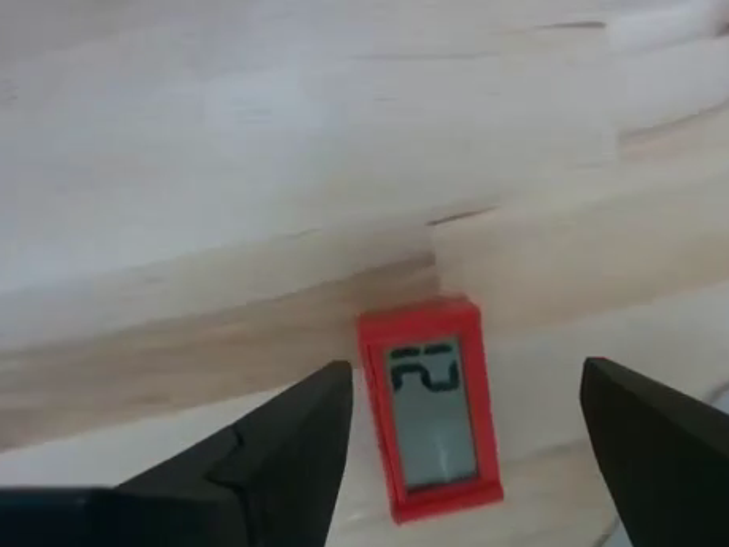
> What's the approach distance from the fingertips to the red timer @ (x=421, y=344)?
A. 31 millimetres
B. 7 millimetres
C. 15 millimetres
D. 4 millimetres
A
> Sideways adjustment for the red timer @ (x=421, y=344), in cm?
Left: 1.2 centimetres
